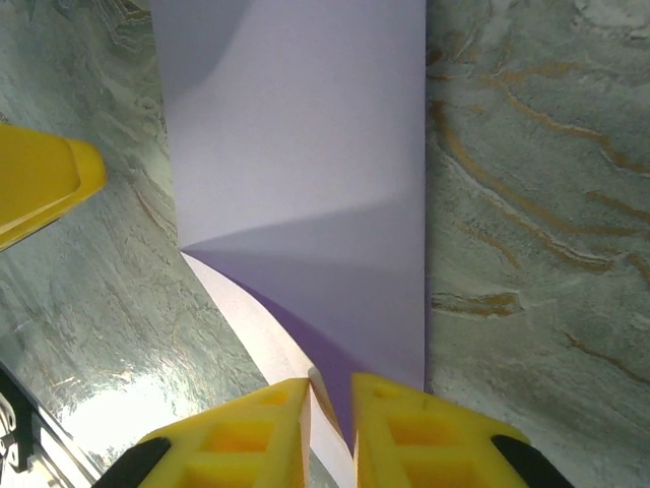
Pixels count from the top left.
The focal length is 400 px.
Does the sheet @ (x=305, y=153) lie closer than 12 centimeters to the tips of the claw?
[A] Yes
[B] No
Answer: A
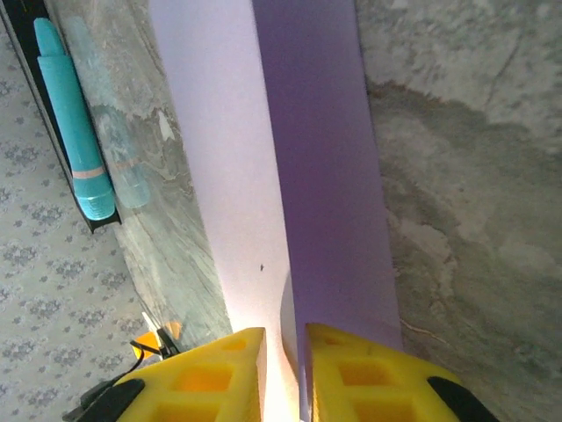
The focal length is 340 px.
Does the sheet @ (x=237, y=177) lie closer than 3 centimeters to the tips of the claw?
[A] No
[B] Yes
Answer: A
